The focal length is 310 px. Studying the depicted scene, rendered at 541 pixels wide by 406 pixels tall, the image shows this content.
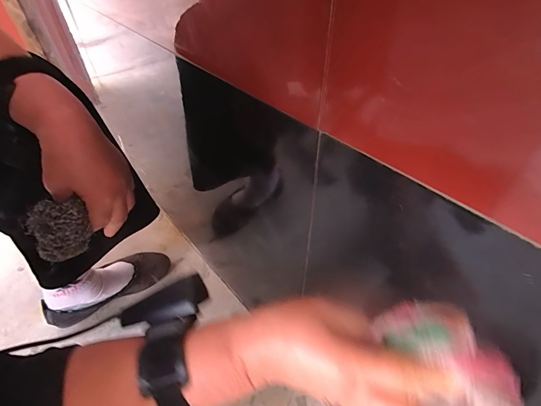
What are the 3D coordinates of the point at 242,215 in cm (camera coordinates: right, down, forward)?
(-7.1, 3.1, 78.0)

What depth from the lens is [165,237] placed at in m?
0.75

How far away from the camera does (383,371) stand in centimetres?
19.2

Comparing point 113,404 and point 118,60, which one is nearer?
point 113,404

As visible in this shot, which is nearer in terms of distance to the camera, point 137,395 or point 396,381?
point 396,381

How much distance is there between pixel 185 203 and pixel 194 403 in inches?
25.33

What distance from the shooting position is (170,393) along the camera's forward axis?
8.50 inches

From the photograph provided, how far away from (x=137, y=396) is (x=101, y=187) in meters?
0.20

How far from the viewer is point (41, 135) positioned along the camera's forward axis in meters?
0.29

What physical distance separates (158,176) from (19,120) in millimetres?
604

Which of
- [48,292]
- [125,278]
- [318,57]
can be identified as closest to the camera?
[318,57]

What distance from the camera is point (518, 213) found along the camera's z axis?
515 mm

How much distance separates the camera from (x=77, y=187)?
0.31m

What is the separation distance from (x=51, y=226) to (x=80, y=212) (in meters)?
0.03

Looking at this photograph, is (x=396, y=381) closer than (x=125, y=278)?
Yes

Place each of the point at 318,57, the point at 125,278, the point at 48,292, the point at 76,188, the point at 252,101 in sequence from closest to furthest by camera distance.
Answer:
1. the point at 318,57
2. the point at 76,188
3. the point at 252,101
4. the point at 48,292
5. the point at 125,278

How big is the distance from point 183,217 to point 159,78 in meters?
1.01

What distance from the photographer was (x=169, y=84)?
1.48 m

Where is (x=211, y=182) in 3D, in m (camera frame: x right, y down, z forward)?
(-0.117, -0.041, 0.612)

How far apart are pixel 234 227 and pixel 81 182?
0.49 meters

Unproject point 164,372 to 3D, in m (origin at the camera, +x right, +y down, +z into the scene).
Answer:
(-0.074, 0.118, 0.217)

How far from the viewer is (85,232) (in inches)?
12.93

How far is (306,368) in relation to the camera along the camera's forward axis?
212 mm
